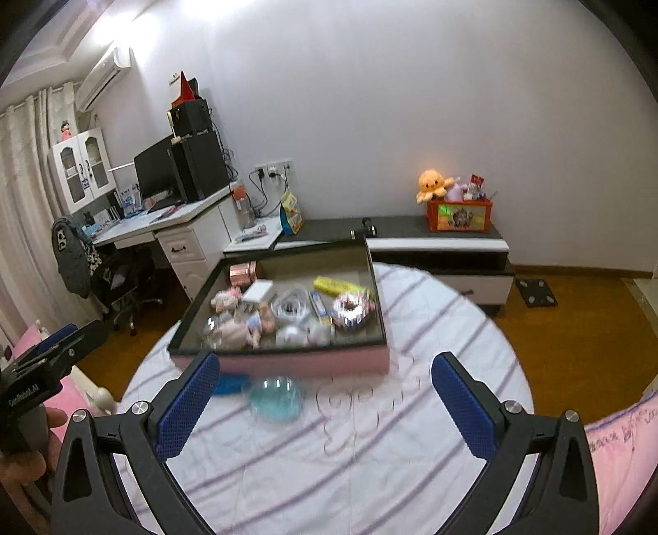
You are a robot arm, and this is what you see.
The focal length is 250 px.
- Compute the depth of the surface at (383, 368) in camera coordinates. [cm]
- 26.6 centimetres
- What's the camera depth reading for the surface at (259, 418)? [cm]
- 24.7 centimetres
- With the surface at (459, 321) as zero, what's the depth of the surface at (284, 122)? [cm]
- 87.3 centimetres
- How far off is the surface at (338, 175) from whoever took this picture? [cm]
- 130.3 centimetres
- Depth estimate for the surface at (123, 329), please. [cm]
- 159.3 centimetres
